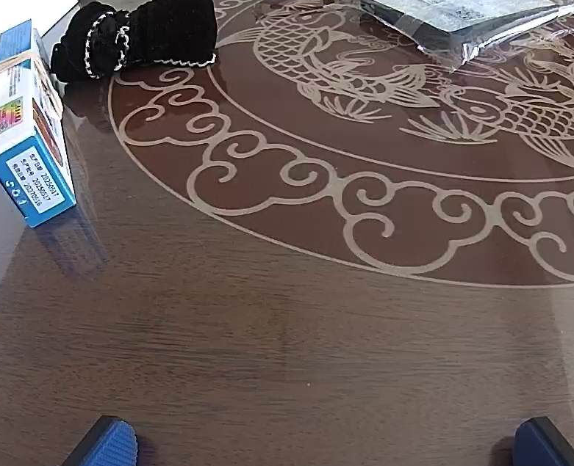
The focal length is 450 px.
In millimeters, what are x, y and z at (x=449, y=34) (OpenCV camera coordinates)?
(87, -114, 225)

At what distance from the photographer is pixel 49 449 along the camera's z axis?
110 mm

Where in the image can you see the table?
[332,342]

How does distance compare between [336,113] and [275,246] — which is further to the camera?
[336,113]

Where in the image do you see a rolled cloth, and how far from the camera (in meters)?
(145, 30), 0.215 meters

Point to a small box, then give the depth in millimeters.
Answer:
(27, 136), 139 millimeters

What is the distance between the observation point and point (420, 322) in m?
0.130

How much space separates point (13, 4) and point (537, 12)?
374mm

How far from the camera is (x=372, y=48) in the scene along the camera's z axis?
9.31 inches

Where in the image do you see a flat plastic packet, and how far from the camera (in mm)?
[472,12], 248 mm

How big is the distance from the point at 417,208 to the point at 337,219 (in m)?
0.030

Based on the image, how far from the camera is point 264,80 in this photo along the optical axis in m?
0.219

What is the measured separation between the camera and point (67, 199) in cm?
16.8

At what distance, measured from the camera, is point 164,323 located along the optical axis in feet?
0.444

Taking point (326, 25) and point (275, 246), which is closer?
point (275, 246)

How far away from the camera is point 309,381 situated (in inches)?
4.74

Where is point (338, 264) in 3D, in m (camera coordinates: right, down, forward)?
(0.016, 0.010, 0.145)

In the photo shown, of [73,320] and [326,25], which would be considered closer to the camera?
[73,320]

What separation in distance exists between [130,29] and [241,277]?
15.7 cm

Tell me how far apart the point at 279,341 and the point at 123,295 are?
5.5 centimetres

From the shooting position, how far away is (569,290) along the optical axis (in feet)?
0.434
